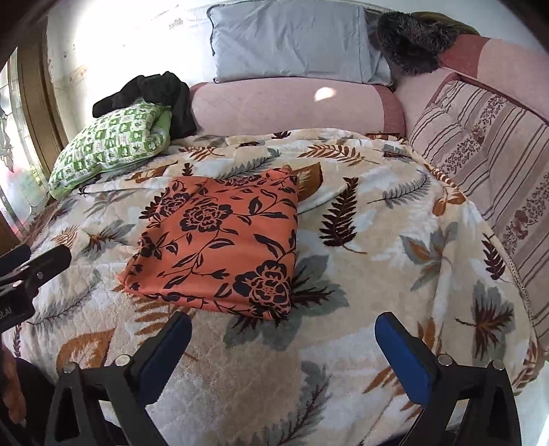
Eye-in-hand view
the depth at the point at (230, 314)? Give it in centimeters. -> 25.1
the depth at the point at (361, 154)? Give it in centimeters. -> 56.1
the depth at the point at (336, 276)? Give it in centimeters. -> 29.3
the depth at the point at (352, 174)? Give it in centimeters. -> 48.9
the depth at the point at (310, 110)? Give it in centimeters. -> 62.9
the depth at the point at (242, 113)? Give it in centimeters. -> 64.2
